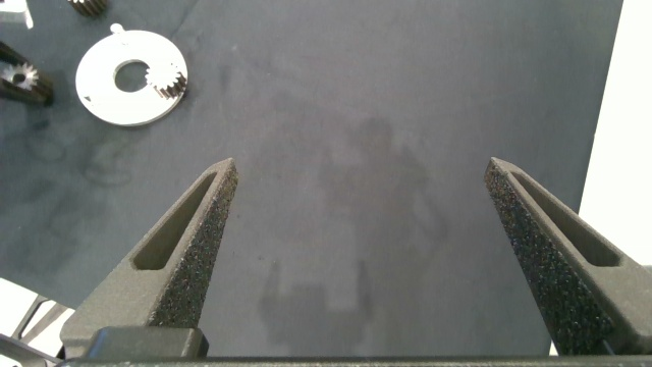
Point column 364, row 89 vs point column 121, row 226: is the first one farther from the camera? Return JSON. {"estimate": true}
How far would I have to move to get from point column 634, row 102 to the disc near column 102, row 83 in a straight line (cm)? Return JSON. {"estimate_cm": 76.7}
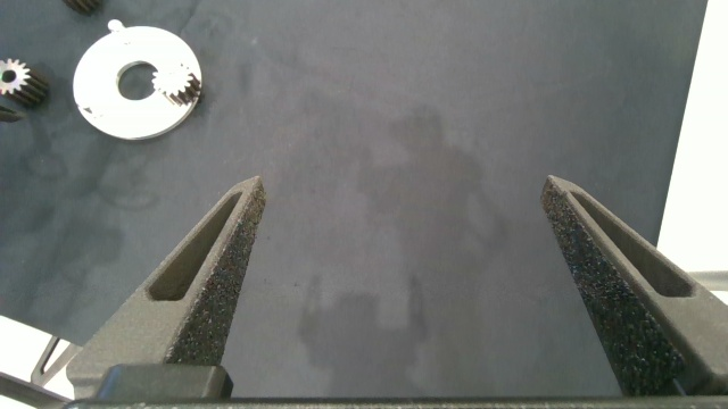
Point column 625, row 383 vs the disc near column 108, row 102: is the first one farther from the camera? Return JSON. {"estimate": false}
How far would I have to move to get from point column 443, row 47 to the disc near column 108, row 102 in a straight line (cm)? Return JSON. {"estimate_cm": 40.0}
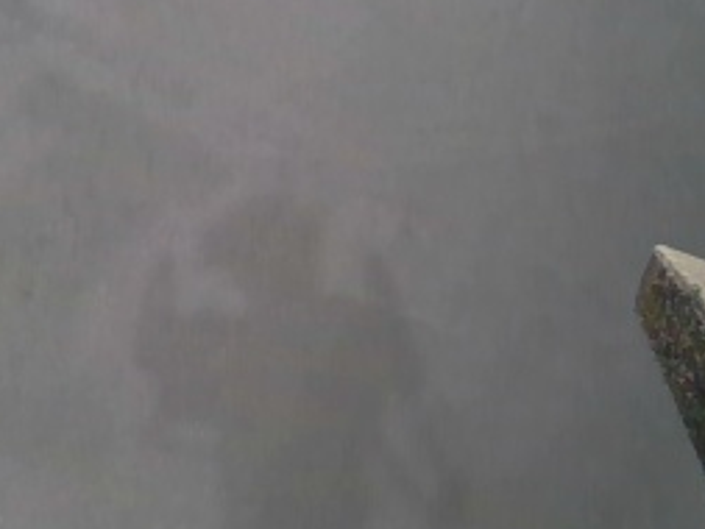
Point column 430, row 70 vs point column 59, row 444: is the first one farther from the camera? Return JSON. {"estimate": true}
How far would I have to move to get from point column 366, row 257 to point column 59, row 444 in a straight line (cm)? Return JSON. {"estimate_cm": 18.3}
